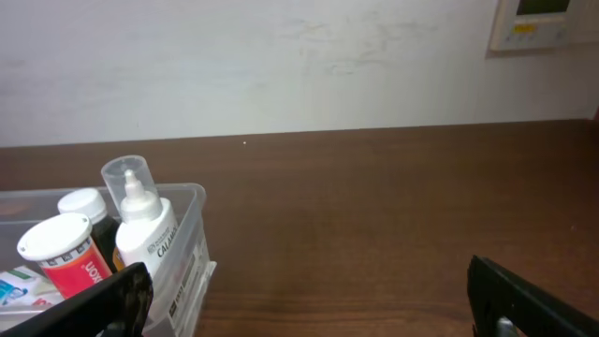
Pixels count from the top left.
Are my fingertips within 40 cm of the white bottle near (145,233)?
Yes
Are my fingertips within 7.7 cm of the red bottle near (64,257)?
No
